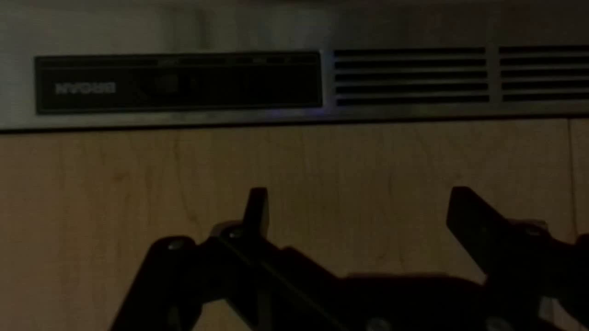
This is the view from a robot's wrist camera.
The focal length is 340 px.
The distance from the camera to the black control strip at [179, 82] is 172 millimeters.
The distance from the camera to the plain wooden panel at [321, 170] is 179 millimeters.
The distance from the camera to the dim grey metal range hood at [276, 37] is 175 millimeters.
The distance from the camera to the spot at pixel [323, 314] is 74 millimeters.
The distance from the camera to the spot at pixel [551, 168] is 184 millimeters.
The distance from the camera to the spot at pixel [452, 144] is 182 millimeters.
